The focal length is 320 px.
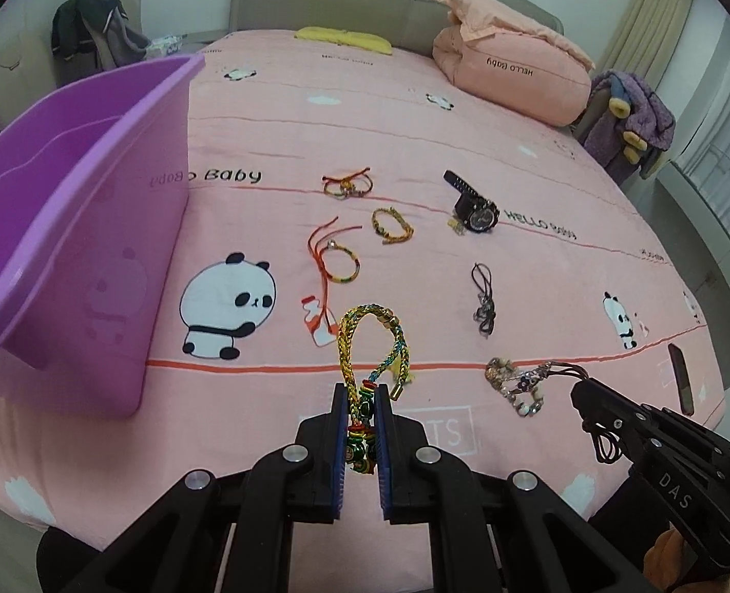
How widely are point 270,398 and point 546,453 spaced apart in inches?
10.97

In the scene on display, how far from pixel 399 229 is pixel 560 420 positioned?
303 millimetres

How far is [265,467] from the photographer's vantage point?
0.069 metres

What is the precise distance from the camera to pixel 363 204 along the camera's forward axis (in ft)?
1.345

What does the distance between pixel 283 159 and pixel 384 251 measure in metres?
0.227

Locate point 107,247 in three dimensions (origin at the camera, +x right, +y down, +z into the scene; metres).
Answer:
(-0.154, -0.032, 0.141)

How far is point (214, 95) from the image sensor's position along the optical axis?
559 millimetres

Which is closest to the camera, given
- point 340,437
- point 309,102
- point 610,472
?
point 340,437

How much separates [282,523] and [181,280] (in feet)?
0.948

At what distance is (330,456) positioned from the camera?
0.079m

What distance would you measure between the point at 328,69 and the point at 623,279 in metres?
1.018

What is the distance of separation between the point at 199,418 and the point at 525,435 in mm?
303

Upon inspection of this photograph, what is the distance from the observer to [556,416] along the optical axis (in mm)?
283

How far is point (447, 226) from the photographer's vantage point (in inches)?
16.83

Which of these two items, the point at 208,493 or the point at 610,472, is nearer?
the point at 208,493

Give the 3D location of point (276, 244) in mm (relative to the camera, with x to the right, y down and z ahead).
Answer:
(-97, -58, 333)

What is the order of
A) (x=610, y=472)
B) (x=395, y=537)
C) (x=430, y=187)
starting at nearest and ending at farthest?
(x=395, y=537), (x=610, y=472), (x=430, y=187)

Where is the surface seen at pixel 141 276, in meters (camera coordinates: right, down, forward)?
(-0.180, -0.018, 0.208)

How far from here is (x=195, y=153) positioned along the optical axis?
16.07 inches

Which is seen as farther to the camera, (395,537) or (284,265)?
(284,265)

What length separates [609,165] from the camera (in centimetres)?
118.0

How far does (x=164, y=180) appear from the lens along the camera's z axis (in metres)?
0.236

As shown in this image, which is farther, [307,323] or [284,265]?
[284,265]
